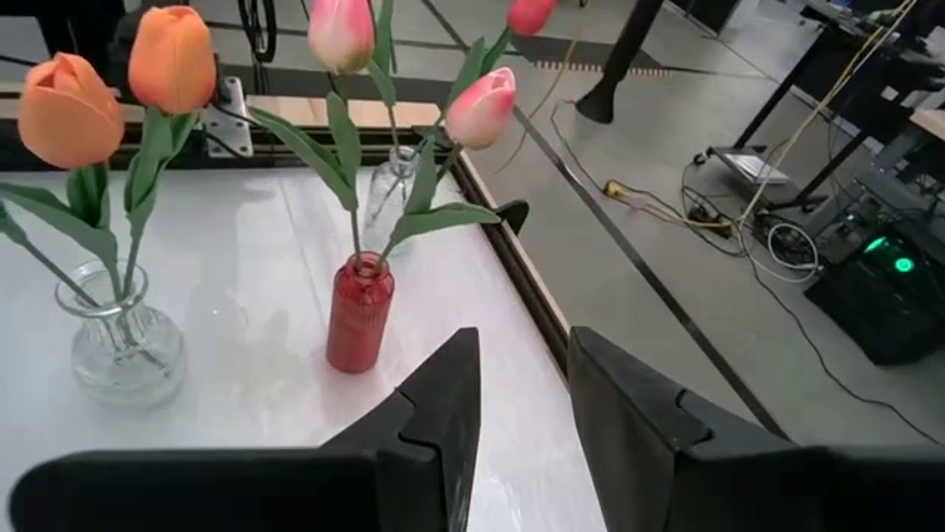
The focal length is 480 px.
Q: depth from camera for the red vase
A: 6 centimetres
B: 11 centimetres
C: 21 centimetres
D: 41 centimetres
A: D
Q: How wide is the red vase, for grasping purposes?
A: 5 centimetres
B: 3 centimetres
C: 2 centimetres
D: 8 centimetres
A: A
